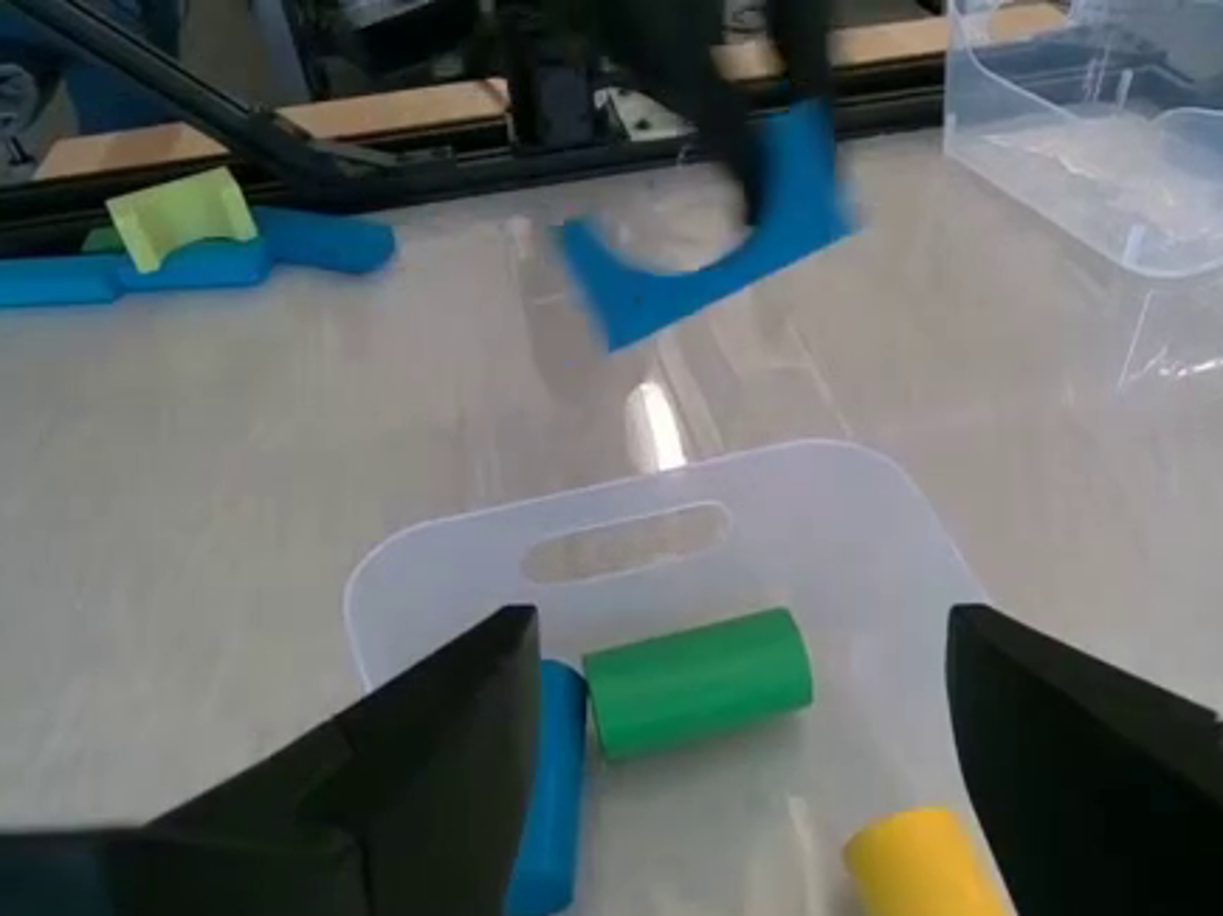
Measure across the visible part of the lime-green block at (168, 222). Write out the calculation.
Physical size ~ 6.2 cm
Edge pixels: (121, 238), (244, 198)
Size in pixels = sqrt((244 - 121)**2 + (238 - 198)**2) = 129 px
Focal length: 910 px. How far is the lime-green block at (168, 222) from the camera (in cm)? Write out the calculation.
Depth = focal length * physical size / size in pixels = 910 * 6.2 / 129 = 43.7 cm
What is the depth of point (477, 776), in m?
0.078
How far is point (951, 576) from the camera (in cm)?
22.6
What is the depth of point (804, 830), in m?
0.248
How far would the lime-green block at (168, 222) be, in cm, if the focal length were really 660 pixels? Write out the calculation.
Depth = focal length * physical size / size in pixels = 660 * 6.2 / 129 = 31.7 cm
